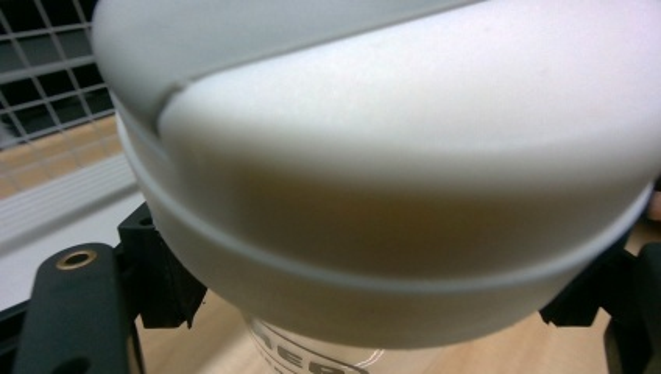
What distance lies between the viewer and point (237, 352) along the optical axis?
0.21 meters

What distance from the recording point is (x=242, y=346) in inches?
8.32

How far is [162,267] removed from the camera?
0.247ft

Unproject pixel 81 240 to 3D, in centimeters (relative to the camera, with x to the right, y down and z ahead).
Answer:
(-18.6, 4.1, 25.2)

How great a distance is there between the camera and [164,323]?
3.20 inches

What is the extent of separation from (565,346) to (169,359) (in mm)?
253

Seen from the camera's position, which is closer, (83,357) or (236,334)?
(83,357)

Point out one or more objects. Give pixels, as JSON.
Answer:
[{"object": "lidded cup", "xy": [390, 179]}, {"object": "rack", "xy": [47, 70]}]

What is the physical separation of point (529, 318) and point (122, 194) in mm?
339

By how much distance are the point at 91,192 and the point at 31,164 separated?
9.8cm

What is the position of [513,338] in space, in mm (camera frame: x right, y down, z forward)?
(123, 102, 223)

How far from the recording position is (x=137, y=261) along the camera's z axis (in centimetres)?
7.5

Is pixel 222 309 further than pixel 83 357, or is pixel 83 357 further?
pixel 222 309

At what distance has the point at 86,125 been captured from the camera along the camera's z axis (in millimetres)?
396

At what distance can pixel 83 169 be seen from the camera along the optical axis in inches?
12.60

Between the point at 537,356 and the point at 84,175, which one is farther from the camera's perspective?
the point at 84,175

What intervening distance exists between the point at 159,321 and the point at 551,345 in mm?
246

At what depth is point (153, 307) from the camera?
0.262 ft
